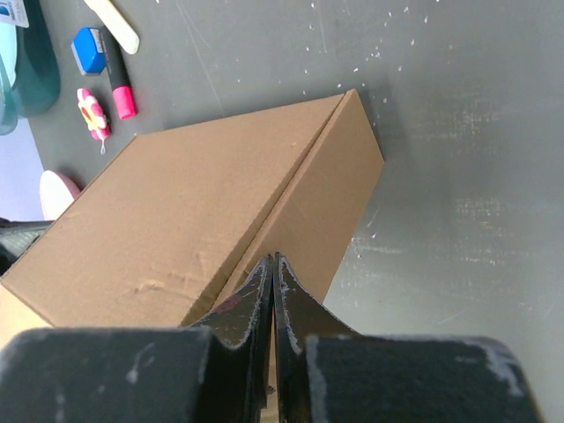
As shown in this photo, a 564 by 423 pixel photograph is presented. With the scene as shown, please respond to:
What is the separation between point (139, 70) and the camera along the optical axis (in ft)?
1.289

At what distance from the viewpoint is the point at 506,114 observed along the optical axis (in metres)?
0.186

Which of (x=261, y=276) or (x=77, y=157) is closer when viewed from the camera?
(x=261, y=276)

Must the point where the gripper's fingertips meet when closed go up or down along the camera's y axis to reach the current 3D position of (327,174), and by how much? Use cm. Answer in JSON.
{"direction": "up", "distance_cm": 4.2}

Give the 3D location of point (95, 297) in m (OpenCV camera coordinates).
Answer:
(-0.097, 0.043, 0.178)

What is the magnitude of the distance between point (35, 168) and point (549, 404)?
0.880 m

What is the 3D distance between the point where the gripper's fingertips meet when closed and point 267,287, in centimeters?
4.1

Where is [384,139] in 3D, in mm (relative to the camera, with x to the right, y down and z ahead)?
(69, -51, 233)

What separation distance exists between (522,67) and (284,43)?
159 mm

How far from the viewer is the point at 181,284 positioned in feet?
0.498

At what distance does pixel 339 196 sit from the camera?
19.3 cm

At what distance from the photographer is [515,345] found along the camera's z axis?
0.705ft

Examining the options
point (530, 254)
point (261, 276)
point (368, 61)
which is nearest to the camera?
point (261, 276)

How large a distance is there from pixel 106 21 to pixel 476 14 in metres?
0.382

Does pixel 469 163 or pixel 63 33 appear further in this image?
pixel 63 33

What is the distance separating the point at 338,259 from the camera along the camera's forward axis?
196mm

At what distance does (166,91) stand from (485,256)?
338 mm

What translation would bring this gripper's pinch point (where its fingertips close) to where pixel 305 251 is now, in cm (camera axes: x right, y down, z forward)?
(1.5, -0.2, 2.5)

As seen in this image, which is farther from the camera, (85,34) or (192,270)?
(85,34)

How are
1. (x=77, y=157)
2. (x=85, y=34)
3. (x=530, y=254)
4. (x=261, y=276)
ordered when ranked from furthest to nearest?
(x=77, y=157) > (x=85, y=34) > (x=530, y=254) > (x=261, y=276)

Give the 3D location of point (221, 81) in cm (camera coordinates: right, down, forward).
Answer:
(-5.5, -12.2, 31.6)

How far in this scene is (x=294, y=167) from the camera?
17.4 cm

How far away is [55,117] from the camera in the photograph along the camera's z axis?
587 mm

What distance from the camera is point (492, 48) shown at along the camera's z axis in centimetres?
18.2

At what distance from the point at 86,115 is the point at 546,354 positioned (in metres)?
0.545

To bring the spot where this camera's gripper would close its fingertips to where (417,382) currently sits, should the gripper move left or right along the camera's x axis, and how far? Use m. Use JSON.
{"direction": "right", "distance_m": 0.016}

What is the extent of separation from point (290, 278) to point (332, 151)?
0.310 ft
